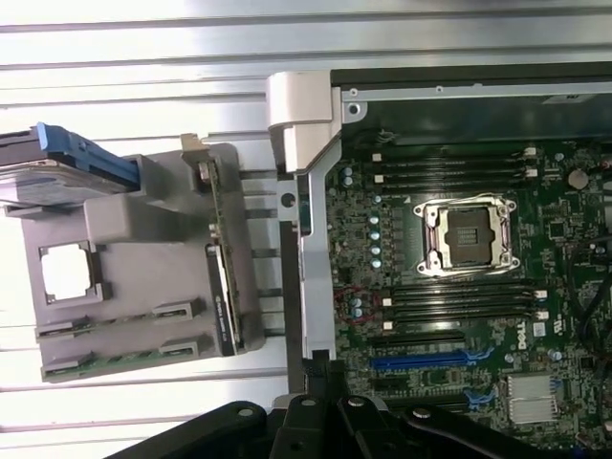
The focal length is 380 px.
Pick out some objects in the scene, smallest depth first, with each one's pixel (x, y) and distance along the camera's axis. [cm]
hard drive: [44, 164]; 22.8 cm
green motherboard: [448, 262]; 35.6 cm
metal CPU socket: [464, 235]; 36.2 cm

